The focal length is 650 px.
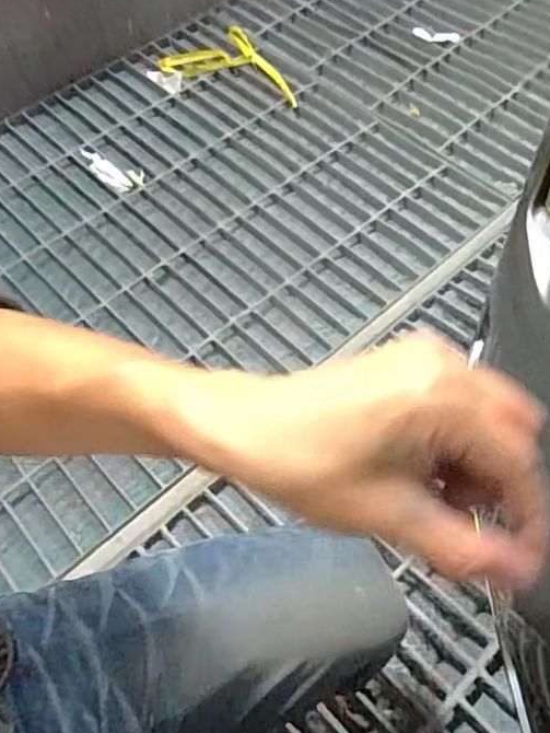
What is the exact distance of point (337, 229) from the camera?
1.226 m

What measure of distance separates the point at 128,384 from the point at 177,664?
307 millimetres

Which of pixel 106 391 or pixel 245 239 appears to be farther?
pixel 245 239

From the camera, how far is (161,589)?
525mm

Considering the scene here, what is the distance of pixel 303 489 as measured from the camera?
0.240 m

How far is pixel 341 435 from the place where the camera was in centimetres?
23.0

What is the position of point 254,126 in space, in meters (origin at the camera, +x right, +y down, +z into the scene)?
(-0.043, -0.509, 1.361)

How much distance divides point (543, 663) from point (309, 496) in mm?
404

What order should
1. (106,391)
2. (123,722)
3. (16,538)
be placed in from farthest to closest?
(16,538) → (123,722) → (106,391)

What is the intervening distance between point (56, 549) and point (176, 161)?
2.629 ft

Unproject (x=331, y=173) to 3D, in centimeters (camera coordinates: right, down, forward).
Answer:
(11.7, -39.4, 130.7)

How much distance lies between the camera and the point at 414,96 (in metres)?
1.393

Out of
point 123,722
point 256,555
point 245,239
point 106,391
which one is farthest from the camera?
point 245,239

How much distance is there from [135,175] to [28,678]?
1.009m

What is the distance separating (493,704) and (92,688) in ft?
1.635

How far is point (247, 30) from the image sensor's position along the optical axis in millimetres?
1532

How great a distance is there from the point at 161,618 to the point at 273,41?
141.4 cm

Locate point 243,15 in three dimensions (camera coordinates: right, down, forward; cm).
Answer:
(-7.6, -85.0, 155.1)

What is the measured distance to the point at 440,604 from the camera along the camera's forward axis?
2.666ft

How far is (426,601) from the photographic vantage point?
822mm

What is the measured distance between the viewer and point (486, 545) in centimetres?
23.3

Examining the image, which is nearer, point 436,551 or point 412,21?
point 436,551

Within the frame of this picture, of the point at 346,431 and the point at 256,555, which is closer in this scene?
the point at 346,431
